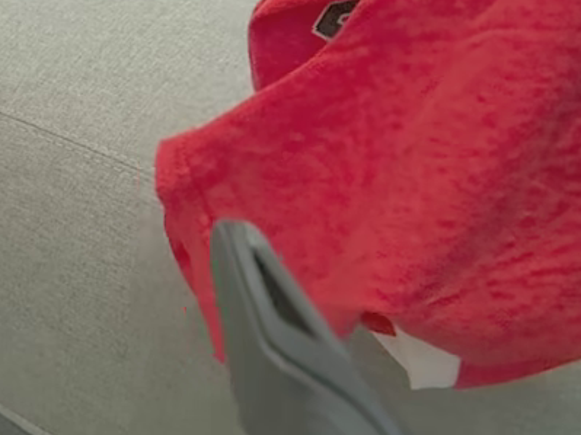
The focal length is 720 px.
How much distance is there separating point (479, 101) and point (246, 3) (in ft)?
1.15

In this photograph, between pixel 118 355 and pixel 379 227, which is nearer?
pixel 379 227

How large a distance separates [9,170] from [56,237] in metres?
0.05

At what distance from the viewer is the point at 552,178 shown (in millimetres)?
236

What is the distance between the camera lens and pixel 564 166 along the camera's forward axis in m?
0.24

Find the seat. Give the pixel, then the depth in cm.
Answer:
[48,82], 41.6 cm

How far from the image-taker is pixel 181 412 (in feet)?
1.36

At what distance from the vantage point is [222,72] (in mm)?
456

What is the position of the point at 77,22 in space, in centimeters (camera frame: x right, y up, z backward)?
(-13.8, 13.4, -46.6)

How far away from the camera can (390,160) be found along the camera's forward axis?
244mm

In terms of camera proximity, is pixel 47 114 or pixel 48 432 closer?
pixel 47 114

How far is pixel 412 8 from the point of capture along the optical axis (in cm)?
23.3

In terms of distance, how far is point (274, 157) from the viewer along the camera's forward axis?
26.8 centimetres

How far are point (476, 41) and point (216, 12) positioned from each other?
1.060 ft

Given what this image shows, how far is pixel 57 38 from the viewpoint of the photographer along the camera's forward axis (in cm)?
44.7

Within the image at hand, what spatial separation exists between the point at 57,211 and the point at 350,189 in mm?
200

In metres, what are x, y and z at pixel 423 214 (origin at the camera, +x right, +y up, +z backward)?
(0.037, 0.001, -0.231)

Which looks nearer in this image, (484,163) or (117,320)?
(484,163)
